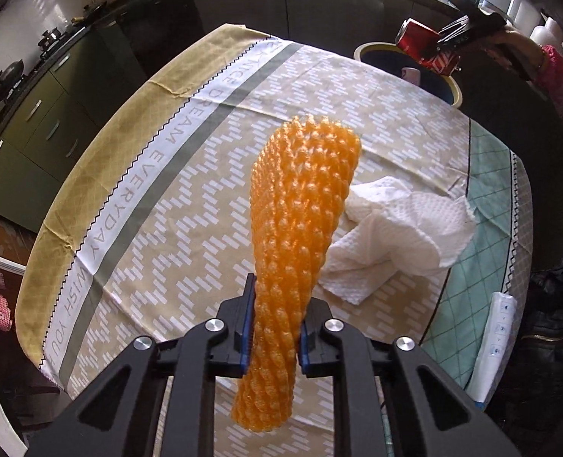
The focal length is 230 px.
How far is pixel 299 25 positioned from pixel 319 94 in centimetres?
64.2

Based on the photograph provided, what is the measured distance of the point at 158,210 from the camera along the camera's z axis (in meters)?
0.204

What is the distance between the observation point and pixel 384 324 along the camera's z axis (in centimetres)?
16.0

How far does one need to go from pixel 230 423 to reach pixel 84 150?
69.85 inches

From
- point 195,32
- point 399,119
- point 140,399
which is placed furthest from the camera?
point 195,32

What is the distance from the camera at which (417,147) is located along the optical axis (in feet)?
0.684

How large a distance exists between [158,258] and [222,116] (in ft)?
0.546

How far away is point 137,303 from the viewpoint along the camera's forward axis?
176mm

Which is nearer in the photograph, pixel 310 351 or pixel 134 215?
pixel 310 351

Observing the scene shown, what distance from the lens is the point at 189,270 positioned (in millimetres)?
184

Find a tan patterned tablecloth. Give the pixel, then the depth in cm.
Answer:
(206, 188), 20.7 cm

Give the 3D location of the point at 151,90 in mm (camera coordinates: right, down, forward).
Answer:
(-175, -189, 242)

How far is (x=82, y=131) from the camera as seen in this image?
103.4cm

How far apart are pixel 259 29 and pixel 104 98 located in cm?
121.9

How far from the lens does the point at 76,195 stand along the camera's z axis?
0.673 ft

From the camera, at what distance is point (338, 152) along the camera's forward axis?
0.088m

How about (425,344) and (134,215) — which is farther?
(134,215)

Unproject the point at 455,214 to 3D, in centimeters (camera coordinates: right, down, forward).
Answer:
(12.0, -0.9, 12.8)
